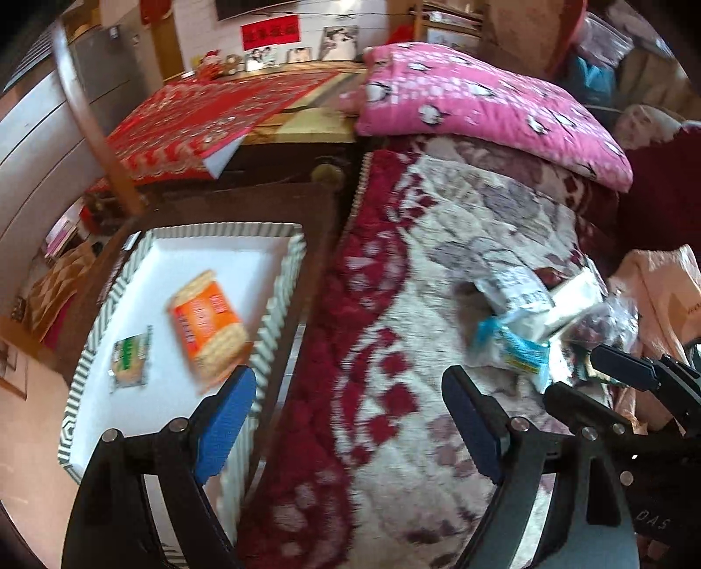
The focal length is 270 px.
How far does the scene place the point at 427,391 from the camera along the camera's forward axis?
0.702 feet

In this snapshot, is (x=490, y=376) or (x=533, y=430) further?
(x=490, y=376)

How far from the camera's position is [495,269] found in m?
0.282

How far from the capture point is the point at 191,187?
61.6cm

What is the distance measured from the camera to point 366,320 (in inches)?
10.23

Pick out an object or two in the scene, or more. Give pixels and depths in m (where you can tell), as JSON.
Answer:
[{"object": "red-and-cream blanket", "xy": [415, 437], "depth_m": 0.192}, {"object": "wooden chair post", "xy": [92, 118]}, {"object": "small green biscuit pack", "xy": [129, 362], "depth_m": 0.195}, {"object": "orange cracker pack", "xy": [205, 324], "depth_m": 0.217}, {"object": "pink pillow", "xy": [482, 105], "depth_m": 0.317}, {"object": "red cloth-covered table", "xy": [209, 122], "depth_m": 0.569}]

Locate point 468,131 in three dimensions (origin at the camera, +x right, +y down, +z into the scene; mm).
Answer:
(191, -263, 343)

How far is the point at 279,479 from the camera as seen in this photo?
0.610ft

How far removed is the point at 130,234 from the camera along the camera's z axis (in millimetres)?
340

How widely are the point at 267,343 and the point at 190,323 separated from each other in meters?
0.083

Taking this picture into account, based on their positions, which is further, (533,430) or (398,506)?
(398,506)

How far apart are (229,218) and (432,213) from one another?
0.903 feet

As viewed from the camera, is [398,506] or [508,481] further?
[398,506]

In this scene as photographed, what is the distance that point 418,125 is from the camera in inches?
14.54

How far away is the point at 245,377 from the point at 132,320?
0.859ft

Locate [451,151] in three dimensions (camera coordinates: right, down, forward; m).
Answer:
(0.173, -0.247, 0.390)

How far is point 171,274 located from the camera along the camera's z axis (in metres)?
0.280

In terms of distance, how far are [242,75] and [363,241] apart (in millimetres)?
1989
